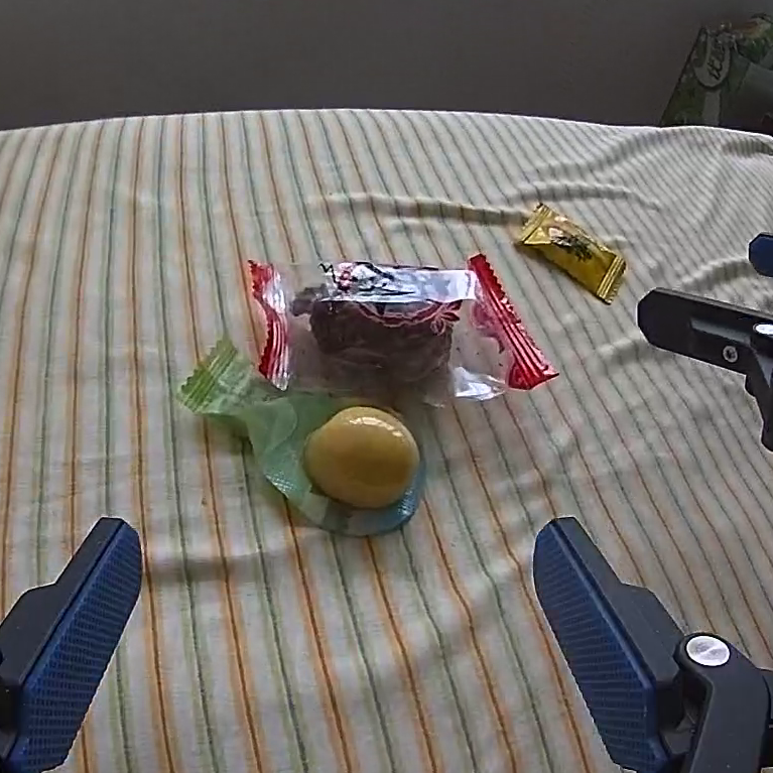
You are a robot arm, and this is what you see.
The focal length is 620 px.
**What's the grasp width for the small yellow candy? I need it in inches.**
1.0

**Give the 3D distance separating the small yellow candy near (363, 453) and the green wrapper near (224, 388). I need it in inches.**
1.8

